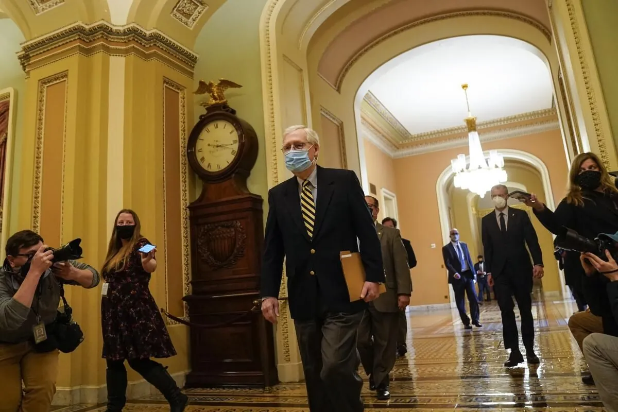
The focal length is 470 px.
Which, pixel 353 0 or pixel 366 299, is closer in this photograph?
pixel 366 299

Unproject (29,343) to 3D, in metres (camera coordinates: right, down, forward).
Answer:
(-1.36, 0.67, 2.30)

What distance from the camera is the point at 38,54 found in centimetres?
496

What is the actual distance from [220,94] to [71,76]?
1.44 meters

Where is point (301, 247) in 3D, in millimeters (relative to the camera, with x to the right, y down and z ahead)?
(-35, 183, 2064)

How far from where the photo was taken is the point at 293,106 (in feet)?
16.9

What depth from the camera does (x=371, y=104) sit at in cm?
1034

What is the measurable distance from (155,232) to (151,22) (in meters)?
2.21

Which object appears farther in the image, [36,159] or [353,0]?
[353,0]

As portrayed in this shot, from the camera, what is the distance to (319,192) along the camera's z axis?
213 centimetres

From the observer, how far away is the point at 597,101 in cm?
387

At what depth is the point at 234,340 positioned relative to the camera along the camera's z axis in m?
4.38

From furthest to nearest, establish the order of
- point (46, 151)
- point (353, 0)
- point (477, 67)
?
point (477, 67) > point (353, 0) > point (46, 151)

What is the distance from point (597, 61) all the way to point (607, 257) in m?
2.84

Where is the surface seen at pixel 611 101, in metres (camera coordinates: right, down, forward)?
(2.45, -0.85, 3.86)

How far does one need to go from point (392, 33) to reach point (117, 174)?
4337 mm

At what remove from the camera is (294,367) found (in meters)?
4.36

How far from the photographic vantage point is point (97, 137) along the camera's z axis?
4.59 metres

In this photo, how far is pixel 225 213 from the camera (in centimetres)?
466

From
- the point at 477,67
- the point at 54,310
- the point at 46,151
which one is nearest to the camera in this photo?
the point at 54,310

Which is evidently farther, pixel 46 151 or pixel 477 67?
pixel 477 67

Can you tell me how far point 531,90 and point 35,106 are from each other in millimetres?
9684

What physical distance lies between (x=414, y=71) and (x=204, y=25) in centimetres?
487
